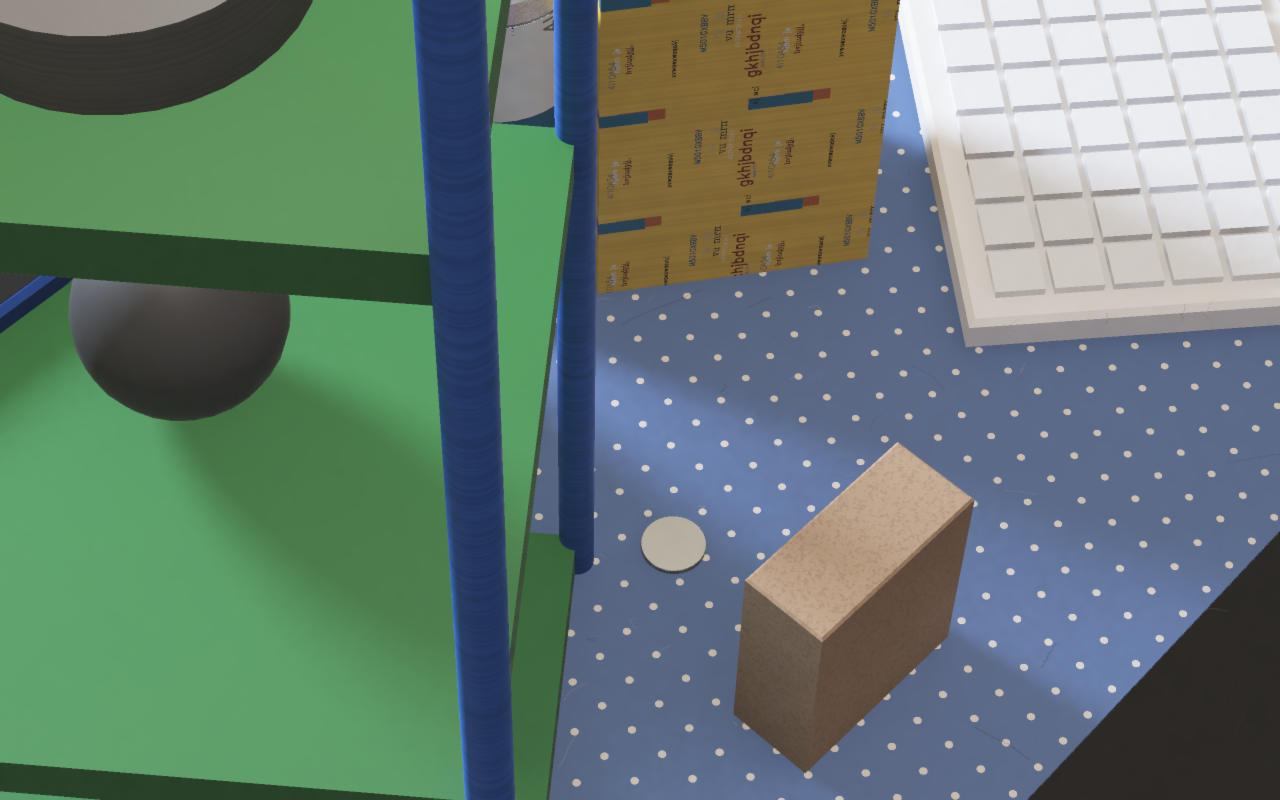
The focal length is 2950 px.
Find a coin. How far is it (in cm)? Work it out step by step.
Position in the image: (673, 545)
Endpoints: (641, 545), (705, 545)
Apparent size = 705 - 641 = 64 px
Physical size: about 1.9 cm
Distance from the camera = focal length * physical size / apparent size = 2950 * 1.9 / 64 = 87.6 cm
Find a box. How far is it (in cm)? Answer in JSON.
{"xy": [850, 606], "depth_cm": 78.8}
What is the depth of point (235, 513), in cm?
65.6
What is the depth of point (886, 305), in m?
0.941
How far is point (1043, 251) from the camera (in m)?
0.937
